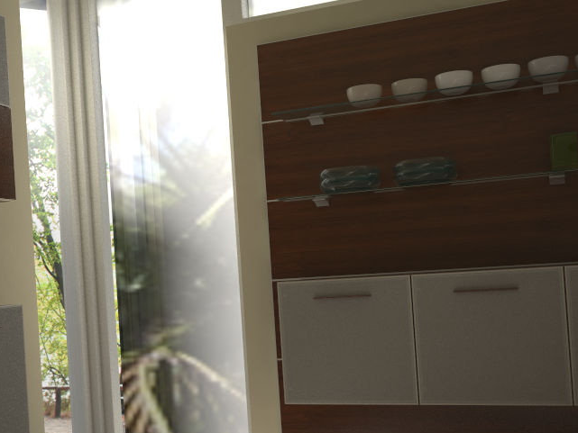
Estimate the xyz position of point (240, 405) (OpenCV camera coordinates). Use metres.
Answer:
(-0.26, 1.03, 4.28)

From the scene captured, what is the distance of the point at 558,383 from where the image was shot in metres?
3.32

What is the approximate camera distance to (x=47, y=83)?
440 cm

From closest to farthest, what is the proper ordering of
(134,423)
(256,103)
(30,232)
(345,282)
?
(345,282) < (30,232) < (256,103) < (134,423)

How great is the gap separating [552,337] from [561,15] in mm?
1441

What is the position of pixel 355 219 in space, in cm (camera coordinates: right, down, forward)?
(32, 1, 396)

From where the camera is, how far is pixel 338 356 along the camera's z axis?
361 centimetres

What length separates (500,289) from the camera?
3.38 m

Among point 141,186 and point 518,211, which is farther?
point 141,186

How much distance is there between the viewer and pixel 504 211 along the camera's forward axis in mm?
3751

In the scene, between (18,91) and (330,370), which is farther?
(18,91)

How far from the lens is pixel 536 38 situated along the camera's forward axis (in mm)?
3744

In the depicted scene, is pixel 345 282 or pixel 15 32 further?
pixel 15 32

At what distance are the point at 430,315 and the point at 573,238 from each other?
74cm

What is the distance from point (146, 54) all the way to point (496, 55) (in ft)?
6.28

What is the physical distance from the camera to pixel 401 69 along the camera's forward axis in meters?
3.93

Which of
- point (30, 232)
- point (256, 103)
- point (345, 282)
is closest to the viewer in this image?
point (345, 282)

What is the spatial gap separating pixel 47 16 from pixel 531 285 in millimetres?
2952

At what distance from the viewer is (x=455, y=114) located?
384 centimetres

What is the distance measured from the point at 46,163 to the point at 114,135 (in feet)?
1.48

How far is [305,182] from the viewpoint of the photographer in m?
4.05

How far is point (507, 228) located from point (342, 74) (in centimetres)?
109

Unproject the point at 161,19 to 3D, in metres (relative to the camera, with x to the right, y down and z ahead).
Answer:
(-0.72, -1.11, 4.52)
